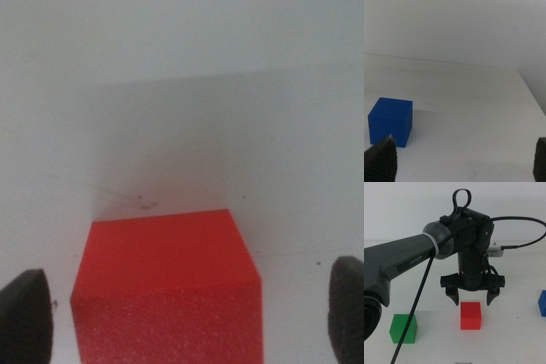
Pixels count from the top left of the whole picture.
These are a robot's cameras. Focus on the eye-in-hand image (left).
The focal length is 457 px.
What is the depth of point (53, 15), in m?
0.142
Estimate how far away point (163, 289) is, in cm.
12.0
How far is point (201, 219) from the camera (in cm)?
15.8
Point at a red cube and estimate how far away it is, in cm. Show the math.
Pixel: (167, 293)
Opposite edges: (74, 286), (261, 286)
Apparent span = 261 - 74 = 187 px
Actual span ~ 5.0 cm
Depth = focal length * actual span / apparent span = 457 * 5.0 / 187 = 12.2 cm
